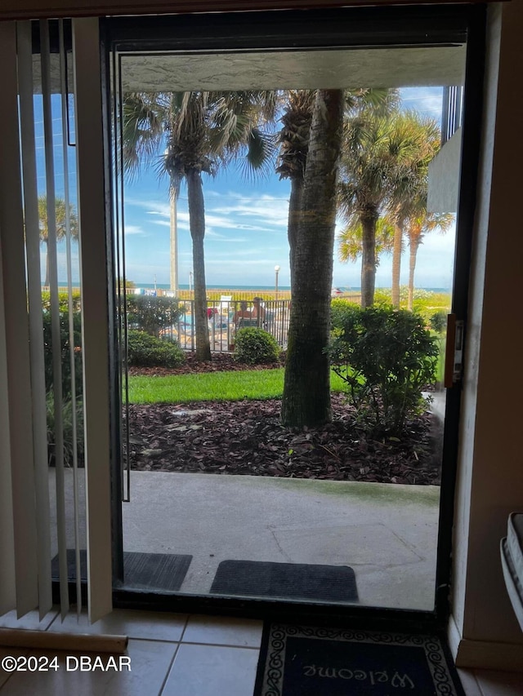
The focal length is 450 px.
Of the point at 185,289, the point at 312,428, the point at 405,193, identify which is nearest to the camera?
the point at 405,193

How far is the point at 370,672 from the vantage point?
4.45 feet

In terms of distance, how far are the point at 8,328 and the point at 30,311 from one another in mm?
86

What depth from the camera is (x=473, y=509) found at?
1.36 metres

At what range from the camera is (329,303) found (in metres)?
2.53

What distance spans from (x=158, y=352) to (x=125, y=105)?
1.15m

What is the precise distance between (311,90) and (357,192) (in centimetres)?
54

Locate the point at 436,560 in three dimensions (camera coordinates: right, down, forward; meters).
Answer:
(0.60, 0.73, 1.53)

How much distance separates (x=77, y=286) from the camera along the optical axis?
4.69 ft

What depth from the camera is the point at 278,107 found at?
242 cm

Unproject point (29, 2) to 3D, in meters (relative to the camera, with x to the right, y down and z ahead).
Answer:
(-0.65, -0.97, 1.25)

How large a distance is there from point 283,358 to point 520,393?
4.76 ft

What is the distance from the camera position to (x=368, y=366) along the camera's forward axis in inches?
96.8

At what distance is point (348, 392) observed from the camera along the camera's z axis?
2566 millimetres

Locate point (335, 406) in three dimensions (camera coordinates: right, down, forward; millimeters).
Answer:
(435, 346, 2648)

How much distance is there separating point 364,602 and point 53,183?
1759 millimetres

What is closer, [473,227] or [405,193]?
[473,227]

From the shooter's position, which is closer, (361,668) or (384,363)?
(361,668)

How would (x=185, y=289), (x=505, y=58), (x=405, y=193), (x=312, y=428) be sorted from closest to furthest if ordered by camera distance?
1. (x=505, y=58)
2. (x=405, y=193)
3. (x=185, y=289)
4. (x=312, y=428)

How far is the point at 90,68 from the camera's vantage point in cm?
132

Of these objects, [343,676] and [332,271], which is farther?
[332,271]

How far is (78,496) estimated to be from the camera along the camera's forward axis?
1500mm

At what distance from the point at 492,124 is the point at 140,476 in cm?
228
